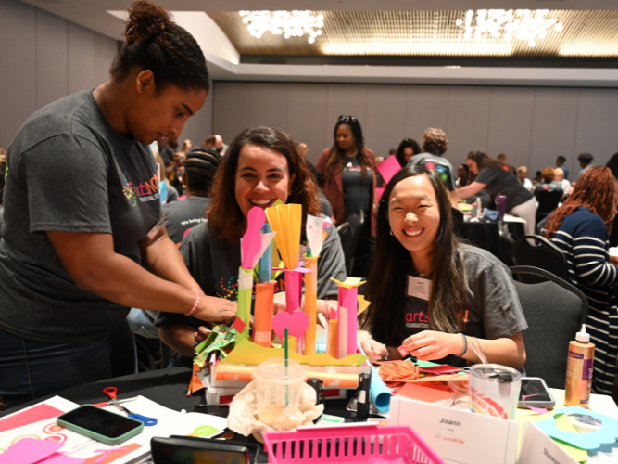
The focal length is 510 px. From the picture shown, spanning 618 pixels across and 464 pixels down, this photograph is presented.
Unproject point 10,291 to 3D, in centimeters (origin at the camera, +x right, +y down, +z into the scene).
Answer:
(-77, 16, 132)

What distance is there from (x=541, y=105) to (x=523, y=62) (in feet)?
4.44

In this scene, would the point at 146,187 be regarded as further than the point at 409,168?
No

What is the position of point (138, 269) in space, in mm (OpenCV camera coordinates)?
(-417, 92, 1246)

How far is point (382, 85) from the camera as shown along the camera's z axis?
41.6 ft

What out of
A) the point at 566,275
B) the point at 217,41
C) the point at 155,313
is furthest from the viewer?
the point at 217,41

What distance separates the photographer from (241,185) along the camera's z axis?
173 cm

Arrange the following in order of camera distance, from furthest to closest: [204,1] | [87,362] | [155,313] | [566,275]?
1. [204,1]
2. [566,275]
3. [155,313]
4. [87,362]

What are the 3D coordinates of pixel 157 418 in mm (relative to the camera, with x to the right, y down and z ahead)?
(-339, 414, 1137)

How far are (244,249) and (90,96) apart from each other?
579mm

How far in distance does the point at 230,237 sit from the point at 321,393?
722mm

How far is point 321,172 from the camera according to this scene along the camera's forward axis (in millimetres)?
5088

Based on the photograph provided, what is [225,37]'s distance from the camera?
1177cm

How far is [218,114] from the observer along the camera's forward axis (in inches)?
534

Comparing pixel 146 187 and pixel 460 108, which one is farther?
pixel 460 108

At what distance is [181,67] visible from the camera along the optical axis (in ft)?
4.14

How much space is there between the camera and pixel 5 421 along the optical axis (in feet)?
3.60

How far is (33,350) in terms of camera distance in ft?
4.38

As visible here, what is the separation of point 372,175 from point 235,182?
340cm

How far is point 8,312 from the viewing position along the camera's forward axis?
1317 mm

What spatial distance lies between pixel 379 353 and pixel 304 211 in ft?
2.01

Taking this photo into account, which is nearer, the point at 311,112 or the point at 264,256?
the point at 264,256

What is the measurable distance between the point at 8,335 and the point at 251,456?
791mm
